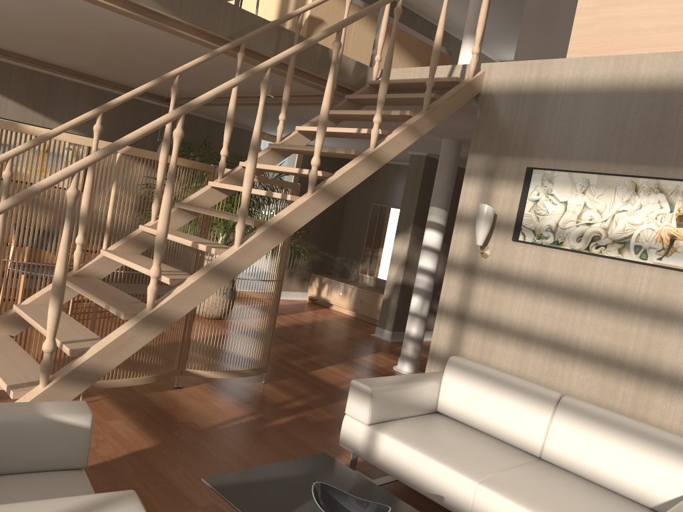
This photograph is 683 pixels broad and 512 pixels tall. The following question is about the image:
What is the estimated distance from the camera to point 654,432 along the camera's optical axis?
283 centimetres

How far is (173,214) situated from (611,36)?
9.82ft

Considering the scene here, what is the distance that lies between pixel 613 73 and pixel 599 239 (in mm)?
1001

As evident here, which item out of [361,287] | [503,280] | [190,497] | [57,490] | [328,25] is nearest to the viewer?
[57,490]

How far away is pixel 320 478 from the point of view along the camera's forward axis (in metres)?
2.64

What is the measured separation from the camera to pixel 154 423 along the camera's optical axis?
3629 millimetres

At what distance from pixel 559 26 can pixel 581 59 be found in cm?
460

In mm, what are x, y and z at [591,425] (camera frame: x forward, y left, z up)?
(2998, -1270, -857)

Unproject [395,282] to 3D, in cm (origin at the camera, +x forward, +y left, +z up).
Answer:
(751, -68, -33)

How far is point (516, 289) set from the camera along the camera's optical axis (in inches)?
152

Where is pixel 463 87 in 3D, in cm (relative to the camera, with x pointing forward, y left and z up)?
(402, -83, 115)

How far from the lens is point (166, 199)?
2691mm

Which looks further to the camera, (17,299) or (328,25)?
(328,25)

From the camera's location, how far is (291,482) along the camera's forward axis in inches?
100

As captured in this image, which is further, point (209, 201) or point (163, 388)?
point (163, 388)

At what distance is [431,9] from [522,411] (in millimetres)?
8306

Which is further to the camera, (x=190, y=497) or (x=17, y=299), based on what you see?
(x=17, y=299)

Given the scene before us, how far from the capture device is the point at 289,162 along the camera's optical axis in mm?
8856

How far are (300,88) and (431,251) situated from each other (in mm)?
2057

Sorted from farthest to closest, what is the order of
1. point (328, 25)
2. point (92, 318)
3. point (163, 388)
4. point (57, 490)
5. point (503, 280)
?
1. point (328, 25)
2. point (163, 388)
3. point (503, 280)
4. point (92, 318)
5. point (57, 490)

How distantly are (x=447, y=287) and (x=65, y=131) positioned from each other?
8.67 feet

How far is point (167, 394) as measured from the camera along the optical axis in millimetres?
4171

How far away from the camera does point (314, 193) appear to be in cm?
329
